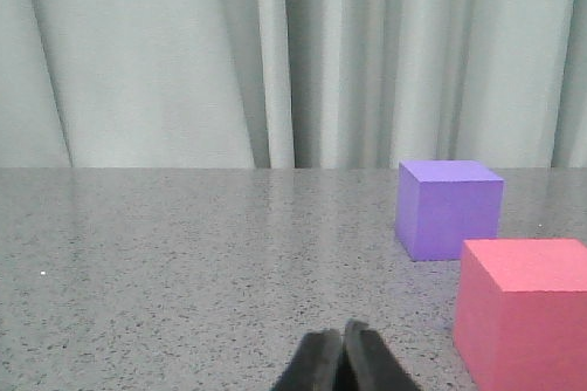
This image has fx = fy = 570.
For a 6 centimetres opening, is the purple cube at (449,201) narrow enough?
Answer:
no
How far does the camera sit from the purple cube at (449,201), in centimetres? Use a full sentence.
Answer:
The camera is separated from the purple cube at (449,201) by 39.9 centimetres.
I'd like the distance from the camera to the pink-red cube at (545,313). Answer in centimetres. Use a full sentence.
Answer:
The distance from the camera to the pink-red cube at (545,313) is 24.2 centimetres.
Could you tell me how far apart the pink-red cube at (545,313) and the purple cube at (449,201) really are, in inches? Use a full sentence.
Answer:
Taking depth into account, the pink-red cube at (545,313) and the purple cube at (449,201) are 6.6 inches apart.
